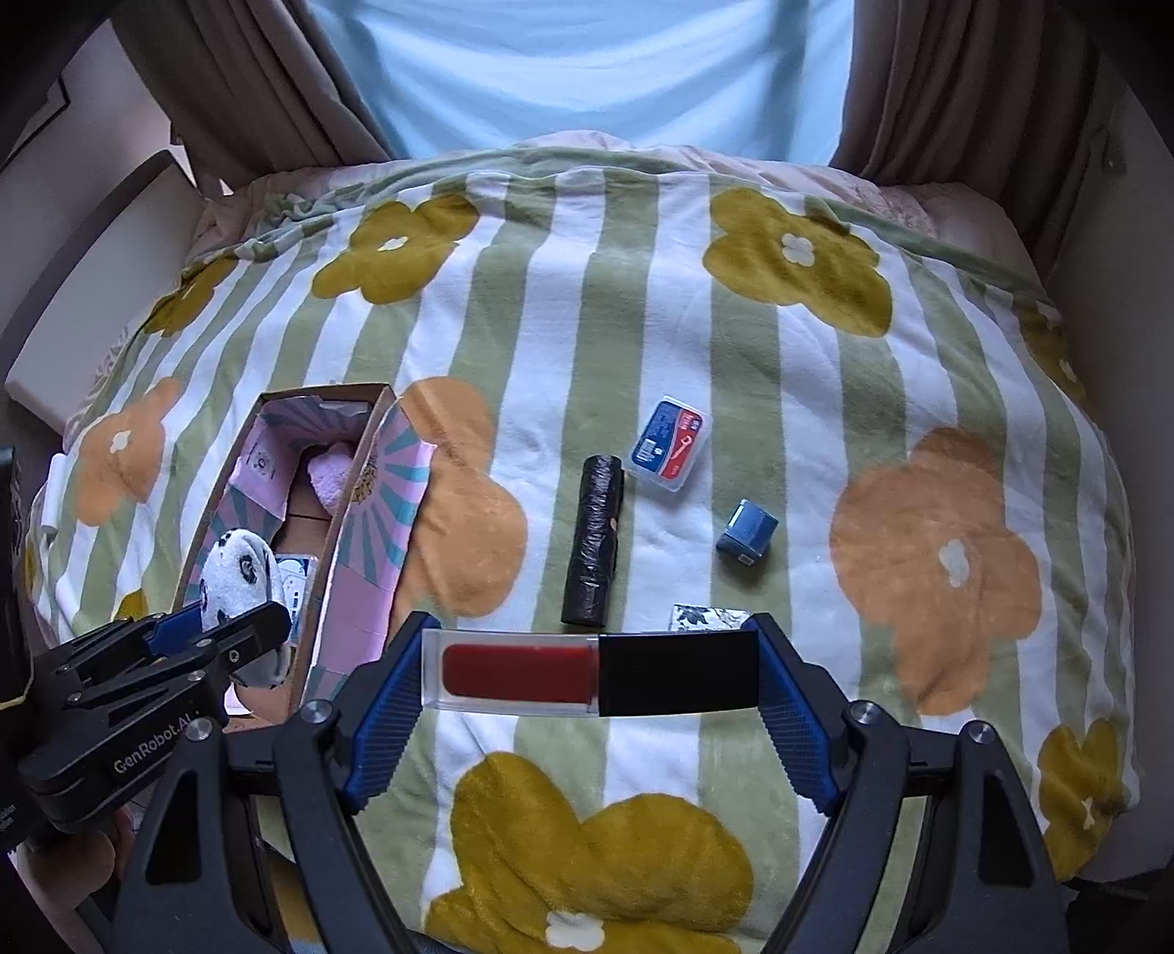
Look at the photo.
If the black cap near (679, 673) were perfectly sharp in this shot, would any blur on the black roll come from it being in front of the focus or behind the focus?
behind the focus

A gripper starting at the camera moves straight at a fixed speed. Which of the black cap near (679, 673) or the black roll takes less time to reach?
the black cap

